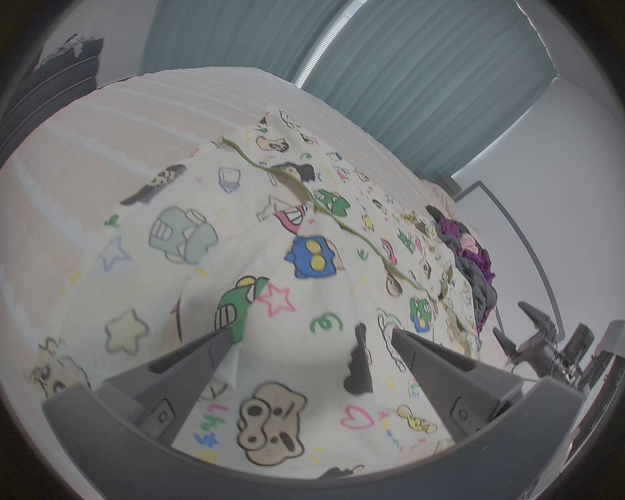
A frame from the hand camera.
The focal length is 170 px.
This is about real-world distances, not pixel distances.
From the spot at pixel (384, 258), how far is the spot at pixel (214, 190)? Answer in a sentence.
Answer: I'd say 193 millimetres.
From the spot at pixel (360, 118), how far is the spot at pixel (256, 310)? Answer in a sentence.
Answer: I'd say 1616 millimetres.
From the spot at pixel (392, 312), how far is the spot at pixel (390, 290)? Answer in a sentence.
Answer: I'd say 24 millimetres.
